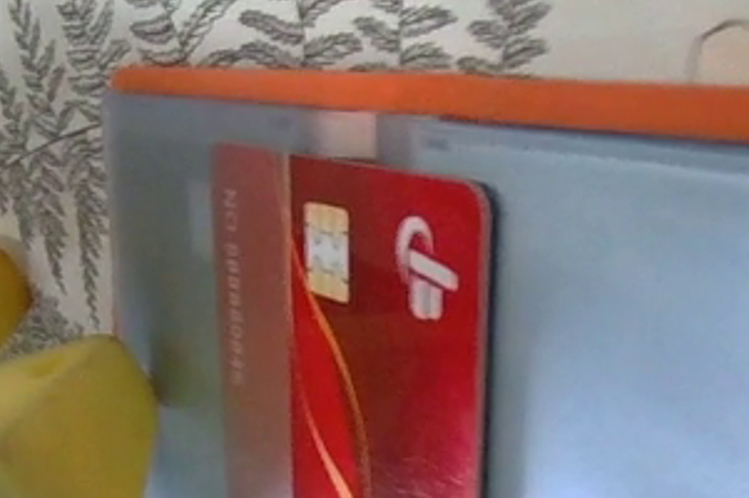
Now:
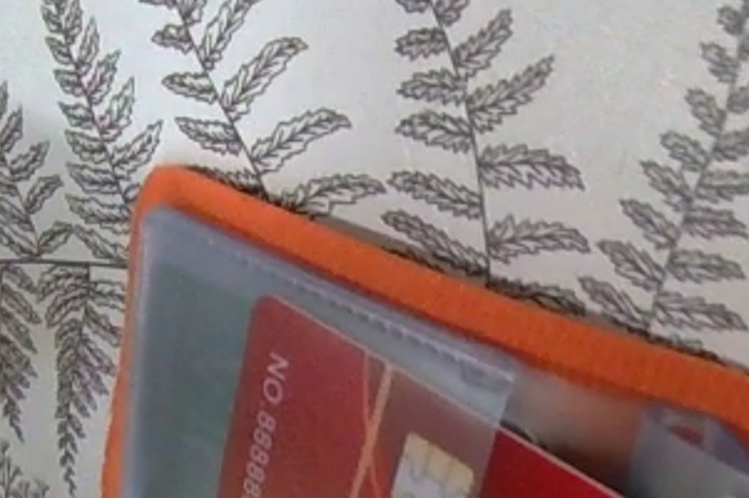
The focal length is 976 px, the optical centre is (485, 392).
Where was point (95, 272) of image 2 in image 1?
[90, 134]
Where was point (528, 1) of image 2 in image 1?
out of view
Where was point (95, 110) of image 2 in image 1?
[77, 3]
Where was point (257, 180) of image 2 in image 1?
[169, 19]
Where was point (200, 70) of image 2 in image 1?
out of view
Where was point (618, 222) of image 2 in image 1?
out of view
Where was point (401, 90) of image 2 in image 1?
out of view
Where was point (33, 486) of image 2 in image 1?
[75, 330]
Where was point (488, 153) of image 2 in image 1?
out of view
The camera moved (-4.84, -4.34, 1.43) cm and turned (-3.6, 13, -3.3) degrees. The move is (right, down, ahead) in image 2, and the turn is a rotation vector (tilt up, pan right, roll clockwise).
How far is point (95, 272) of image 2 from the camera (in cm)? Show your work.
Same point in image 1: (90, 134)
Lens distortion: small
Without the rotation = (90, 134) rotated by (3.6, -13, 3.3) degrees = (-191, -5)
Disparity in x = -191 - 95 = -286 px
Pixels from centre = -191 - 485 = -676 px
Depth = (focal length × move right - pixels from centre × move ahead) / disparity = (976 × (-4.84) - (-676) × 1.43) / (-286) = (-4723.84 - (-966.68)) / (-286) = -3757.16 / (-286) = 13.1 cm
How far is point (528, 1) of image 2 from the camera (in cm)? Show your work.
Same point in image 1: out of view, so can't triangulate
Depth by eye ≈ 9.1 cm
